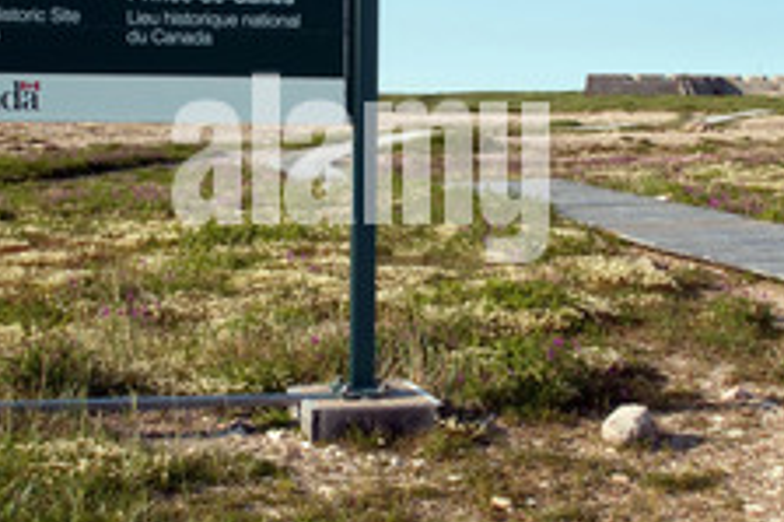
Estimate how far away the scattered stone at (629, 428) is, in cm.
818.0
